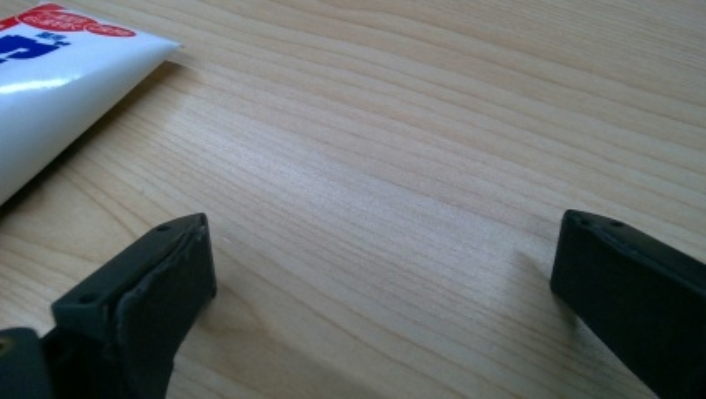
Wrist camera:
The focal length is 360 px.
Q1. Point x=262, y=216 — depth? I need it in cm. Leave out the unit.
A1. 10.7

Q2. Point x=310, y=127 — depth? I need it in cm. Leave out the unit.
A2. 12.2

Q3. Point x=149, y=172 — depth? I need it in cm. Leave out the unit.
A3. 11.4

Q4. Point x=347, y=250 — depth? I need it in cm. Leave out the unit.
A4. 10.2

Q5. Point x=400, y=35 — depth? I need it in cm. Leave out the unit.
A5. 14.3

